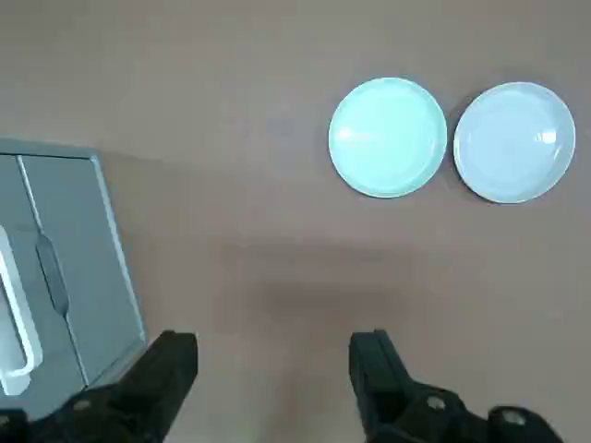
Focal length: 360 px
If a marble started at the mint green plate located at (x=389, y=128) and rolled straight toward the left edge of the photo, would it cross the photo's centre line? yes
Which way should the camera turn, left or right, for the metal handle to leave the frame before whatever is at the centre of the current view does? right
